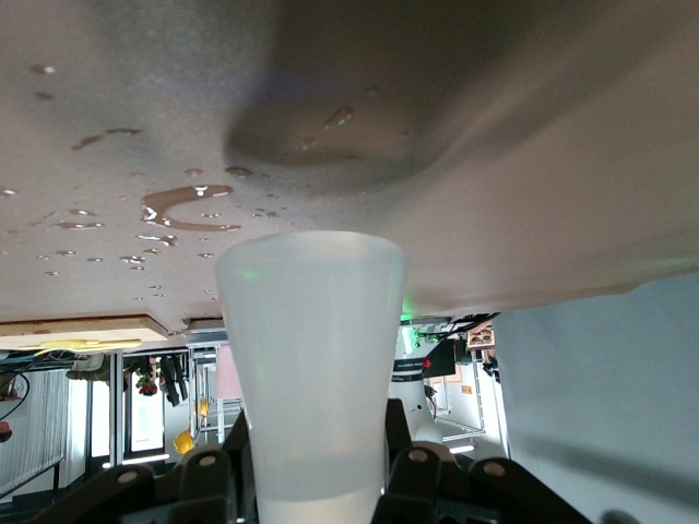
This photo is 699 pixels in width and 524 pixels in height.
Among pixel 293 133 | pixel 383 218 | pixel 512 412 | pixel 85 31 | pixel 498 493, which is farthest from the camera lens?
pixel 512 412

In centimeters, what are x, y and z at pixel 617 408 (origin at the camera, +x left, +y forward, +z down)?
(-94.4, 148.8, 51.6)

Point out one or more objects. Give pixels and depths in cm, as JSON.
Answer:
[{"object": "bottle", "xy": [311, 349], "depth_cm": 12.4}]

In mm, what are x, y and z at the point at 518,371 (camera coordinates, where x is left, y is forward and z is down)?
(-814, 2061, 529)

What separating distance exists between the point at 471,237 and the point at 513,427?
2.140 metres

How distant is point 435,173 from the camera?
0.159 meters

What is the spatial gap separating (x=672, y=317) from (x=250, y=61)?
1570 mm

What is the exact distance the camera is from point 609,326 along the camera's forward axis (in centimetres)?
151.2

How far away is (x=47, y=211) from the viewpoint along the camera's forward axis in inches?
6.40

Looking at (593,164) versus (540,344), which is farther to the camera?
(540,344)

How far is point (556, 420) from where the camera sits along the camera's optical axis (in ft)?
5.900

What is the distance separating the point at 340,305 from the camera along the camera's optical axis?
0.126 meters

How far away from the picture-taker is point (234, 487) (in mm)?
116

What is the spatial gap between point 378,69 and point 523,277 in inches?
18.37

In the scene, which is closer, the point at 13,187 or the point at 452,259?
the point at 13,187

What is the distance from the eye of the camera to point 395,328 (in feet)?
0.461

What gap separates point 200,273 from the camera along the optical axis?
30.7 cm

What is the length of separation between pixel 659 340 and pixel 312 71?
63.07 inches
